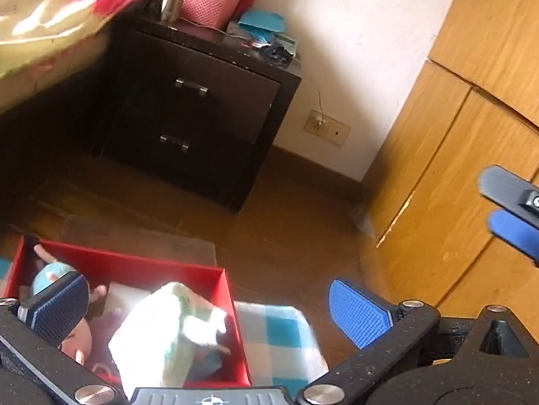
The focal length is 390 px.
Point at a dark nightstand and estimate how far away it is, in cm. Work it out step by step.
Position in the image: (202, 104)
Edge pixels: (109, 66), (274, 138)
Size in the image = √((274 − 109)² + (138 − 66)²) = 180 px
Actual size ≈ 52.9 cm
Depth = focal length × actual size / size in the image = 390 × 52.9 / 180 = 114.6 cm
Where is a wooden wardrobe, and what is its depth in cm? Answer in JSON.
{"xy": [524, 47], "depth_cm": 63.4}
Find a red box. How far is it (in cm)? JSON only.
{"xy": [130, 263], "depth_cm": 50.3}
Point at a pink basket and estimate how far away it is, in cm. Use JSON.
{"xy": [210, 0], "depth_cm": 110.0}
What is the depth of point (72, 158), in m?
1.200
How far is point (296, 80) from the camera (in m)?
1.000
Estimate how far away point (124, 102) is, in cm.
113.7
